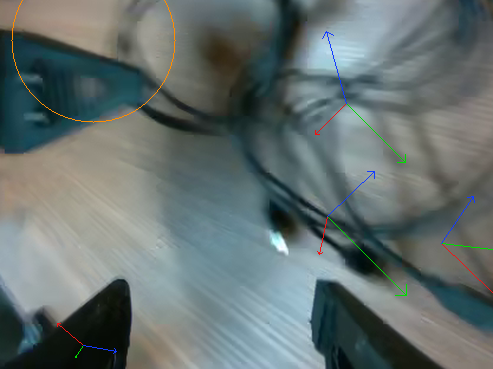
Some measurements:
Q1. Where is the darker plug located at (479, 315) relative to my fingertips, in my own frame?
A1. About 11.1 centimeters right, 6.2 centimeters down and 5.2 centimeters forward.

